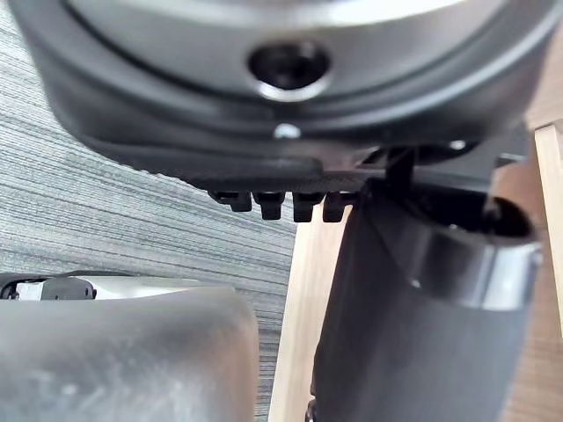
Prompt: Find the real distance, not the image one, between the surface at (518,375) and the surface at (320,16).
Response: 34.9 centimeters.

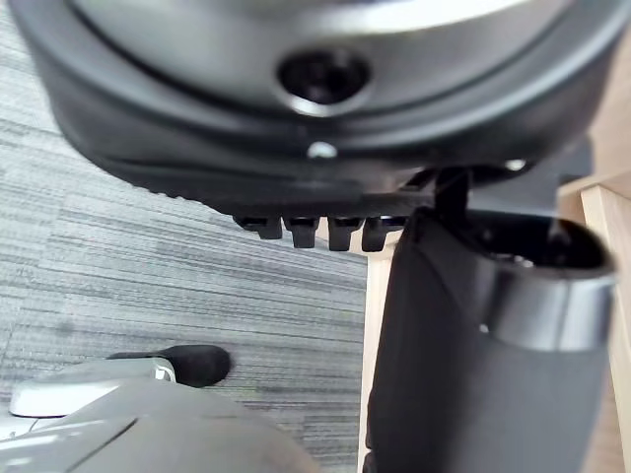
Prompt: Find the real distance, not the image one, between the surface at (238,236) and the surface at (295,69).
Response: 58.5 centimeters.

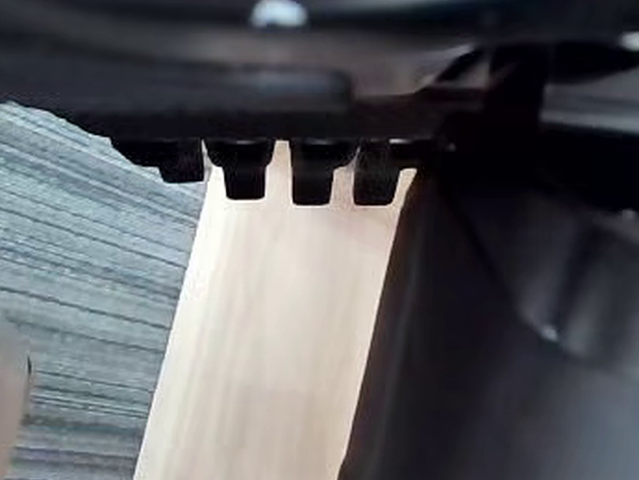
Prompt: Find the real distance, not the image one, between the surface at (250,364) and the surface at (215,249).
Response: 12.4 centimeters.

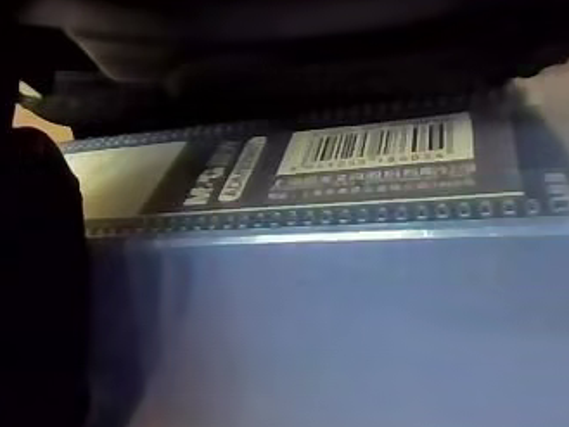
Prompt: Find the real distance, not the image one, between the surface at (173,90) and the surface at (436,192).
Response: 4.8 centimeters.

